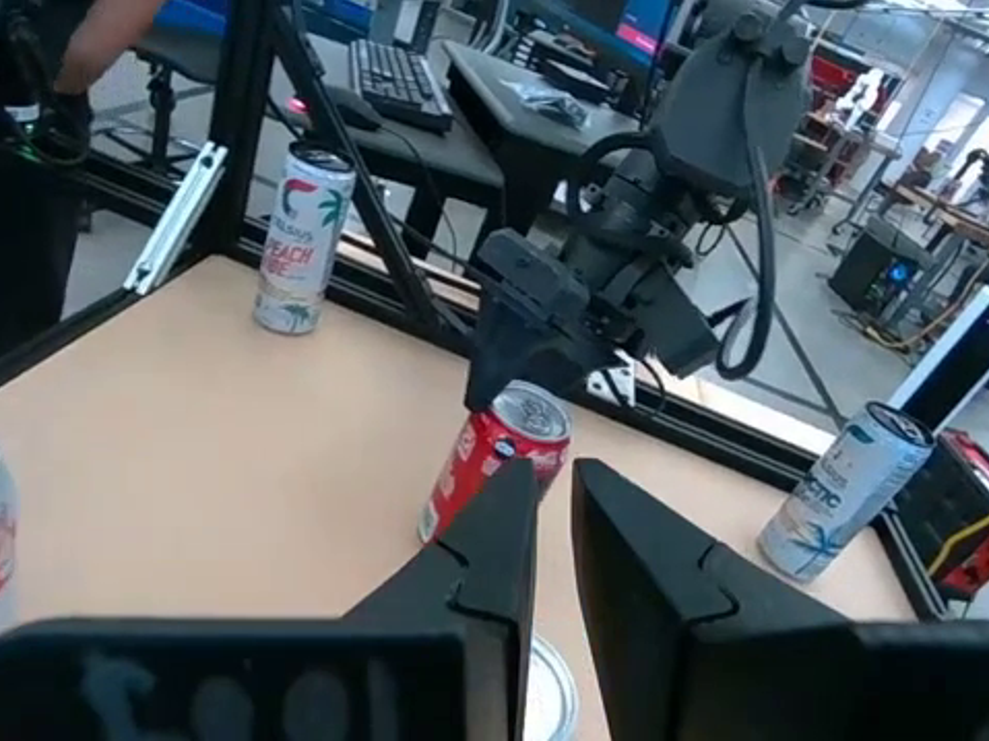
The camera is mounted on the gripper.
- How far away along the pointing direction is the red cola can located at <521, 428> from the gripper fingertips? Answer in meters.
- Close to 0.240 m.
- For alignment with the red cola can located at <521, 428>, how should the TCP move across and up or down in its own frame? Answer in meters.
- The gripper should go 0.005 m right and 0.102 m down.
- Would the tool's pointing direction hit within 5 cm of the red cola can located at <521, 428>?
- Nope
